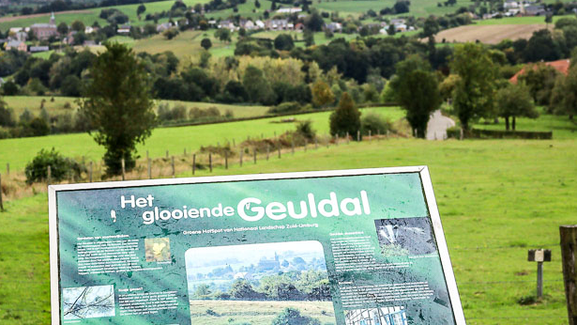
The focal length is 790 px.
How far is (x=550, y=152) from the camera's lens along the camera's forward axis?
46702mm

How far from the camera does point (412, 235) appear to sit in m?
4.50

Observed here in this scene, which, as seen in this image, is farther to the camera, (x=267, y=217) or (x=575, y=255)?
(x=575, y=255)

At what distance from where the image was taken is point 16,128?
70003mm

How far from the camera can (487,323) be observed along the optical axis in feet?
42.9

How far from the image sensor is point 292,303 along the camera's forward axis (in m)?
4.12

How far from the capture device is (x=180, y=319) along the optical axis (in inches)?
157

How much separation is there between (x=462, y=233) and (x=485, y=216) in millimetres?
3070

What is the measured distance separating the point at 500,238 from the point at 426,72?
192ft

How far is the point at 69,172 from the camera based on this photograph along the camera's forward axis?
41.1 meters

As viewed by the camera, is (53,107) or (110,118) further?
(53,107)

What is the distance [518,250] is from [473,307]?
6.83m

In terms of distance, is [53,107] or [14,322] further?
[53,107]

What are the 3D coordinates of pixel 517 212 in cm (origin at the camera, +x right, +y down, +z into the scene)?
(786, 172, 2641)

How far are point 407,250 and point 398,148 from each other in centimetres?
4892

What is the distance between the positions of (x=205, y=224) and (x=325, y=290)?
76 centimetres

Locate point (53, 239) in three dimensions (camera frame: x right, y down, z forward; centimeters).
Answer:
(-122, 40, 419)

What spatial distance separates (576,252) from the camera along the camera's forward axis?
7488 millimetres

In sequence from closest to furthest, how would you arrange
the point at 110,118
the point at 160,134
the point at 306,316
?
the point at 306,316
the point at 110,118
the point at 160,134

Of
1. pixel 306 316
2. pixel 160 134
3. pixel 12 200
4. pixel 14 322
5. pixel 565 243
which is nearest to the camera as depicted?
pixel 306 316

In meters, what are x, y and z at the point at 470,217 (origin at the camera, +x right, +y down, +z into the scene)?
(6.07, 1.83, 25.80)

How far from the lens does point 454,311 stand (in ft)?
13.8

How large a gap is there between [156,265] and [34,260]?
61.8 ft
